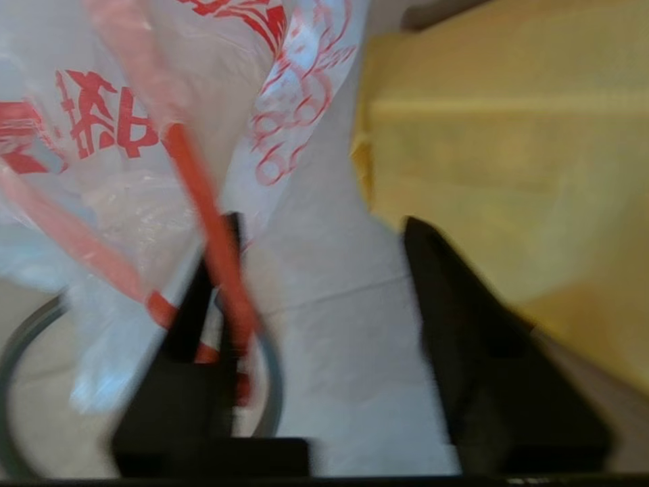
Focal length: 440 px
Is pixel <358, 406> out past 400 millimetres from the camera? Yes
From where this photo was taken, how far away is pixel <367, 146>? 349 millimetres
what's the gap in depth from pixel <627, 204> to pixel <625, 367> 46 millimetres
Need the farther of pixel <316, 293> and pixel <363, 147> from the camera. Pixel <316, 293>
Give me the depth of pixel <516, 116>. 235 millimetres
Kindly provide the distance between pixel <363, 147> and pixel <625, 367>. 225 millimetres
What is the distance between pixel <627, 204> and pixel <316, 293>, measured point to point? 266 millimetres
